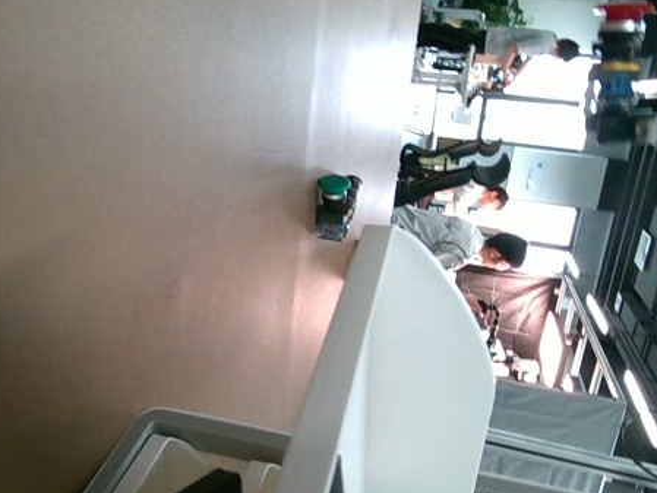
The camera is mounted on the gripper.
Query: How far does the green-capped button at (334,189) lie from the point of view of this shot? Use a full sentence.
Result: In this image, the depth of the green-capped button at (334,189) is roughly 683 millimeters.
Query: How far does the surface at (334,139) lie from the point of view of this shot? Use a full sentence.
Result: In this image, the depth of the surface at (334,139) is roughly 761 millimeters.
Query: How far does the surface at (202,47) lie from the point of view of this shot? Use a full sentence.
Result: In this image, the depth of the surface at (202,47) is roughly 372 millimeters.
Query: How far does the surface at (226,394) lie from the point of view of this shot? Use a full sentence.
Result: In this image, the depth of the surface at (226,394) is roughly 509 millimeters.
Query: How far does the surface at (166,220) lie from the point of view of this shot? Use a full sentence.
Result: In this image, the depth of the surface at (166,220) is roughly 359 millimeters.
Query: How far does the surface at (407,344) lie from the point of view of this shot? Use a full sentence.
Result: In this image, the depth of the surface at (407,344) is roughly 218 millimeters.
